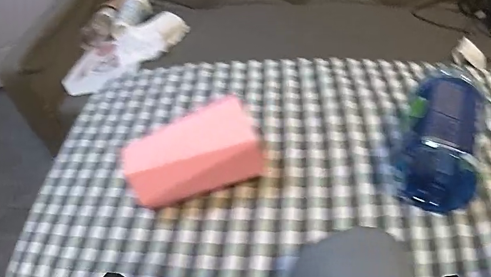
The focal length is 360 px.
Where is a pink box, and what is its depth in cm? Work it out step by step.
Position in the image: (211, 149)
Opposite edges: (126, 178), (255, 131)
Span in pixels = sqrt((255 - 126)^2 + (178 - 131)^2) = 137 px
True span ≈ 9.6 cm
Distance from the camera = focal length * true span / span in pixels = 360 * 9.6 / 137 = 25.2 cm
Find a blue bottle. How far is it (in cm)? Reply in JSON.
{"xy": [436, 162], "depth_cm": 22.3}
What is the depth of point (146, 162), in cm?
23.8
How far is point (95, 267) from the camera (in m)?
0.236
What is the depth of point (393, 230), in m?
0.251
